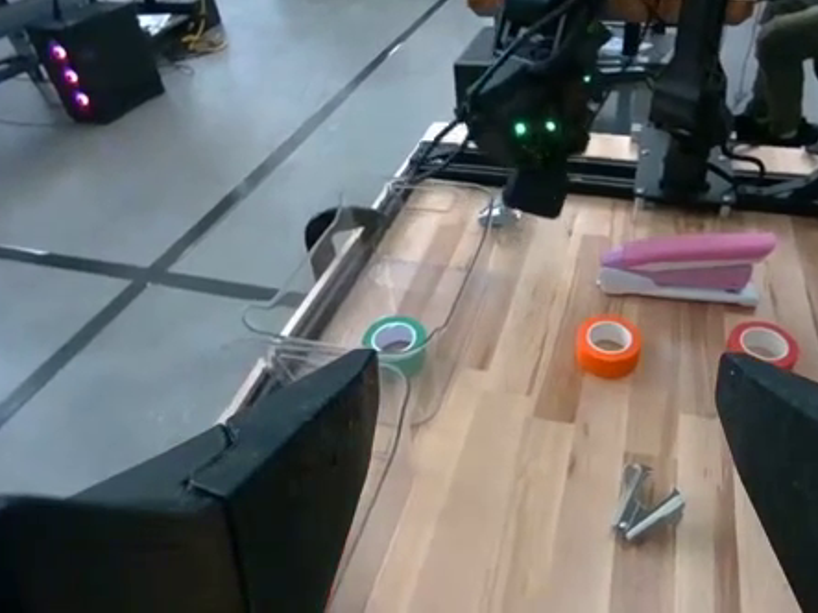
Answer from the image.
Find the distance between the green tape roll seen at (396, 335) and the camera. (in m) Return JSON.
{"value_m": 0.598}
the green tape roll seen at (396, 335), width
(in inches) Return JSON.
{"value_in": 2.5}
